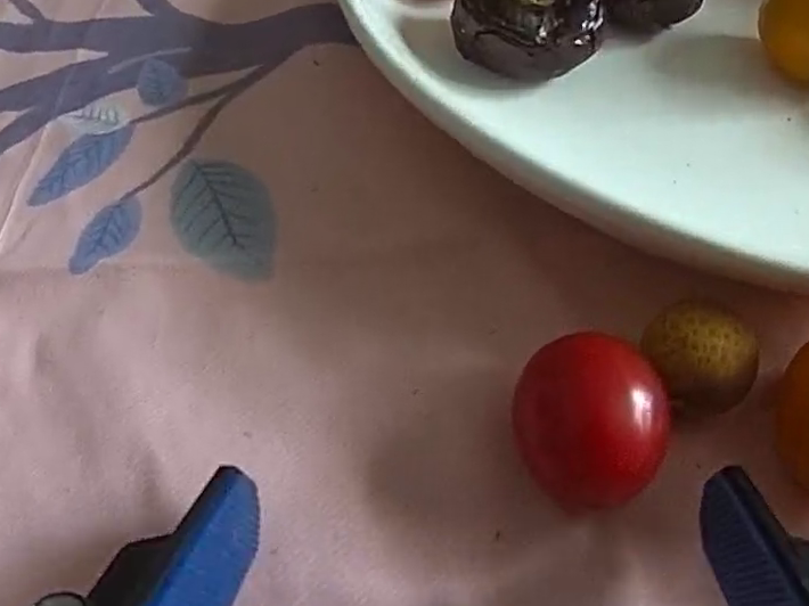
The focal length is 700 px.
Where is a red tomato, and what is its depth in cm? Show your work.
Position in the image: (588, 394)
Edge pixels: (591, 333), (591, 508)
Size in pixels = 508 - 333 = 175 px
Real size ≈ 3.1 cm
Depth = focal length · real size / size in pixels = 700 · 3.1 / 175 = 12.4 cm
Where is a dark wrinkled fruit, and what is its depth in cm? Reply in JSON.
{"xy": [524, 19], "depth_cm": 17.2}
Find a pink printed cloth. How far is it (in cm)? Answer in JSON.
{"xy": [68, 215], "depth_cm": 16.8}
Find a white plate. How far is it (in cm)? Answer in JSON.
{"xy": [677, 142], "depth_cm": 17.7}
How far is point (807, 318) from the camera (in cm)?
15.3
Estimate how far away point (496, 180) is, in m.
0.175
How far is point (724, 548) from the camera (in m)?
0.105
